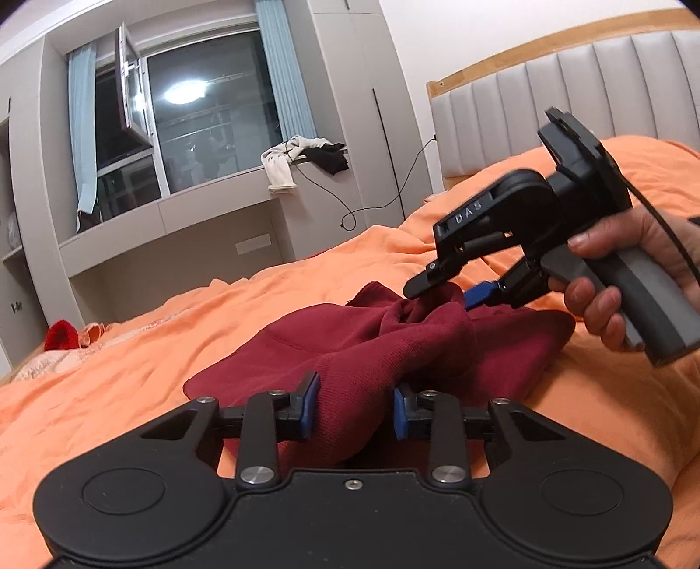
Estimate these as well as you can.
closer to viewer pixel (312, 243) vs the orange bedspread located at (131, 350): orange bedspread located at (131, 350)
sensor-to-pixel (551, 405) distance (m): 0.17
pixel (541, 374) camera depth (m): 0.18
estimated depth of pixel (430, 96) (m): 1.42
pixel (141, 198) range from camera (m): 1.97
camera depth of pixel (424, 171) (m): 2.01
